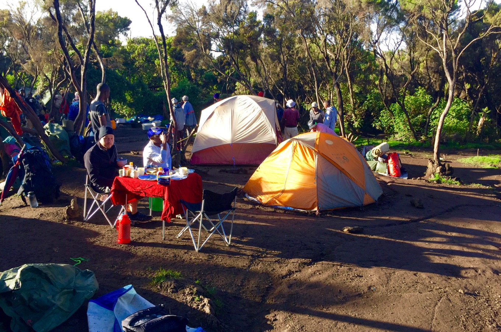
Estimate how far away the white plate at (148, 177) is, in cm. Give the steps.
Opposite edges: (138, 177), (156, 177)
Real span ≈ 25.4 cm
Span in the image = 156 − 138 = 18 px
Focal length ≈ 400 px
Distance from the camera = focal length × real span ÷ span in the image = 400 × 25.4 ÷ 18 = 564.4 cm
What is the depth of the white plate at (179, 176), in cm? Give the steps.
Opposite edges: (169, 175), (187, 175)
Real span ≈ 23.5 cm
Span in the image = 187 − 169 = 18 px
Distance from the camera = focal length × real span ÷ span in the image = 400 × 23.5 ÷ 18 = 522.2 cm
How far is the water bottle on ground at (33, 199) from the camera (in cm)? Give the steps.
Opposite edges: (30, 191), (34, 207)
Real span ≈ 28.5 cm
Span in the image = √((34 − 30)² + (207 − 191)²) = 16 px
Distance from the camera = focal length × real span ÷ span in the image = 400 × 28.5 ÷ 16 = 712.5 cm
